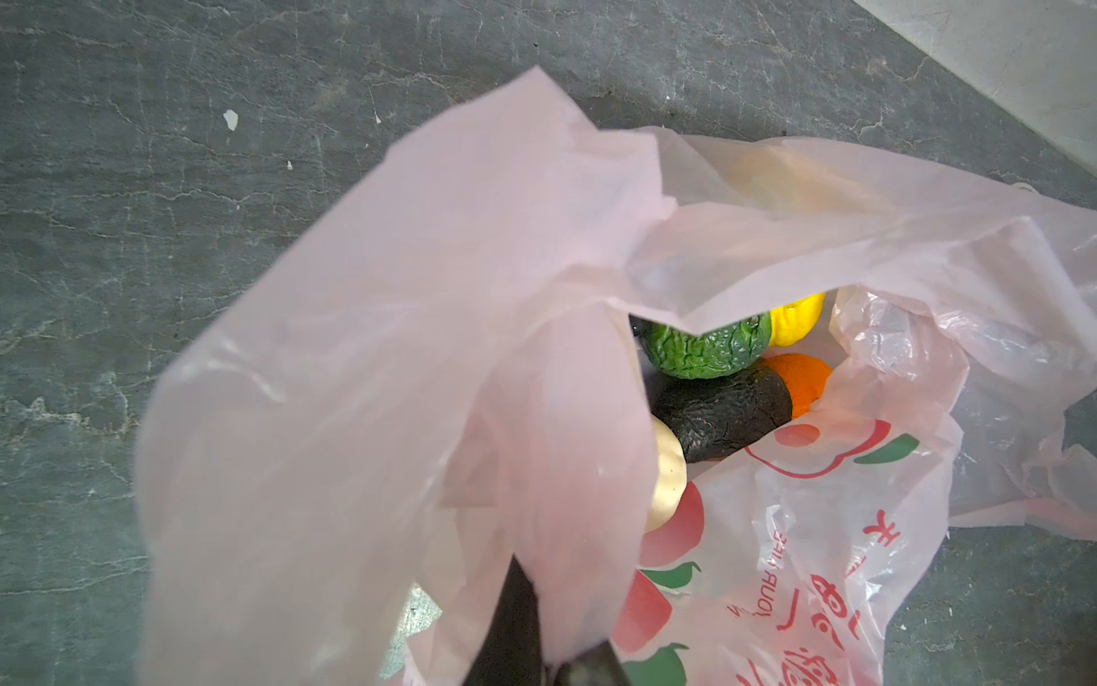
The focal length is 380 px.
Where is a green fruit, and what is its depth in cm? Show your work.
Location: (710, 355)
Endpoints: (647, 354), (770, 341)
Size in pixels = √((770 − 647)² + (354 − 341)²) = 124 px
Physical size ≈ 7.1 cm
Depth = focal length × physical size ÷ size in pixels = 380 × 7.1 ÷ 124 = 21.8 cm
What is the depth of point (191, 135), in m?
0.193
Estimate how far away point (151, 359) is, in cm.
17.9
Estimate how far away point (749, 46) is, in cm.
32.2
